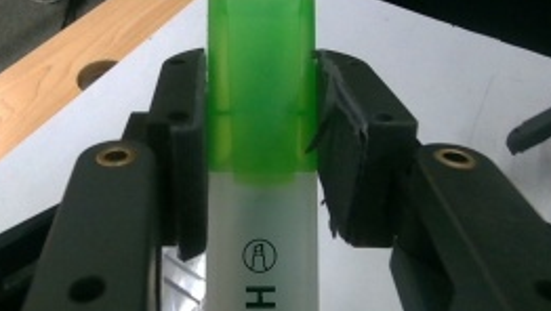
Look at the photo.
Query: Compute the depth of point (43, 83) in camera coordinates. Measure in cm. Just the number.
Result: 40.7
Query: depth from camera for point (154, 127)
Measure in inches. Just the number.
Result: 2.9
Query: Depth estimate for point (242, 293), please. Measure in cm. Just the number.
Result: 9.7
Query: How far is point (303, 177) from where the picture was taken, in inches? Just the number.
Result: 3.7
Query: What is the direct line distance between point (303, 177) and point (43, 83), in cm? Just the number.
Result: 39.2
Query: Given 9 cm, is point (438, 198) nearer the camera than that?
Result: Yes.
